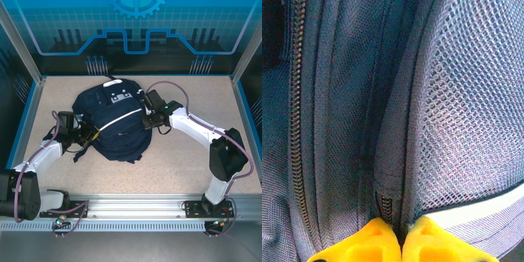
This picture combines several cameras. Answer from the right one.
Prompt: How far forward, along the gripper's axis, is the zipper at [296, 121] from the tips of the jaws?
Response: 16mm

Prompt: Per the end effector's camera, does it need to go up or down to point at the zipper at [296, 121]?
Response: up

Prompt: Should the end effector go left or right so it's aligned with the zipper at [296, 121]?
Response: left

